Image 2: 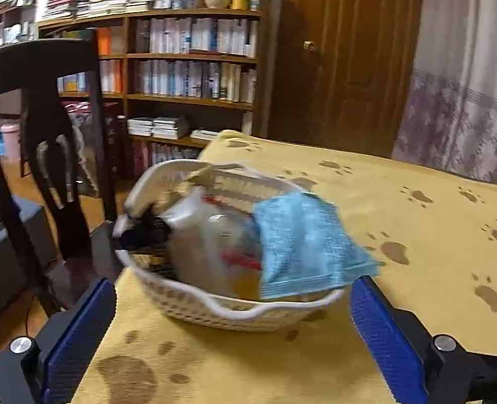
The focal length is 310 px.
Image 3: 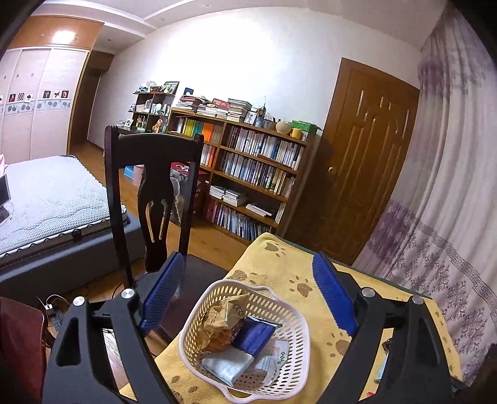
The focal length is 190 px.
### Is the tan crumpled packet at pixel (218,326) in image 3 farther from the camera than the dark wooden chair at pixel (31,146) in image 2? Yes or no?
no

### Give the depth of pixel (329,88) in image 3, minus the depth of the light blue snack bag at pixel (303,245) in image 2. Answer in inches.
49 inches

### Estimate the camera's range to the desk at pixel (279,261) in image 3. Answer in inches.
18 inches

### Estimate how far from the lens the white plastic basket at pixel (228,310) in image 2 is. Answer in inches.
6 inches

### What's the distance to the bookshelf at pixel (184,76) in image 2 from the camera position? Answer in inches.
66 inches

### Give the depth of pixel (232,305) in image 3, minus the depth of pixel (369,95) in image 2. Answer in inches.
-57 inches

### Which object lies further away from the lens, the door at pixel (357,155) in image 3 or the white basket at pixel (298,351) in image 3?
the door

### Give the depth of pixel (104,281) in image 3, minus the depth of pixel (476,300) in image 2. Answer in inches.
24 inches

